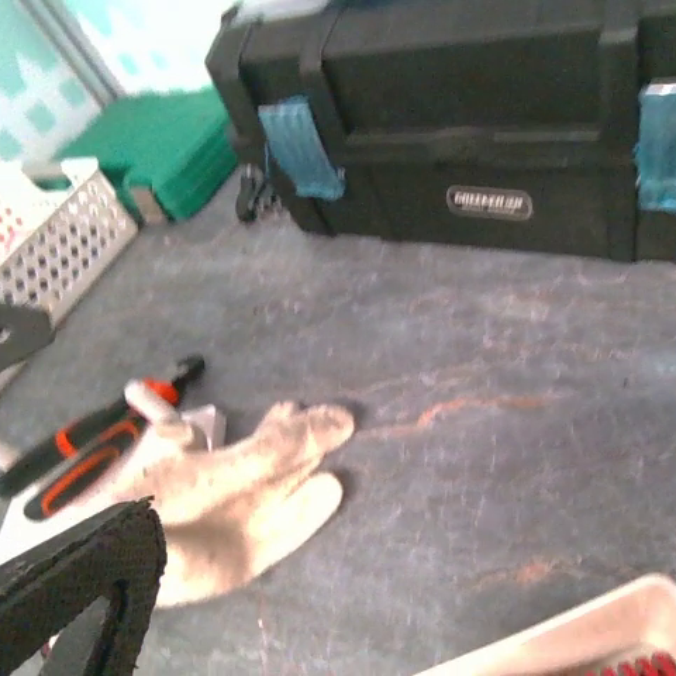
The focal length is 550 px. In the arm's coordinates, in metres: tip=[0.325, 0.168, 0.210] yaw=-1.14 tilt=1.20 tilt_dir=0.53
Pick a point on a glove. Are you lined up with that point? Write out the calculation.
Glove: pixel (240, 506)
Where the gripper would land if lowered straight down: (506, 667)
Offset right in the picture ≈ -0.155 m
Offset up in the picture ≈ 0.099 m
Picture right, in the arm's axes = (cos(yaw), sin(yaw)) = (cos(-1.14), sin(-1.14)) = (0.418, -0.909)
Picture up, in the arm's axes = (-sin(yaw), cos(yaw)) = (0.909, 0.418)
Move = offset right · picture right + offset up · picture up = -0.155 · (0.418, -0.909) + 0.099 · (0.909, 0.418) = (0.025, 0.182) m
Goal = tip + move = (0.325, 0.168) + (0.025, 0.182) = (0.350, 0.350) m
Length of the move = √(0.025² + 0.182²) = 0.184 m
Lined up (within 0.02 m)? 0.184 ≥ 0.02, so no
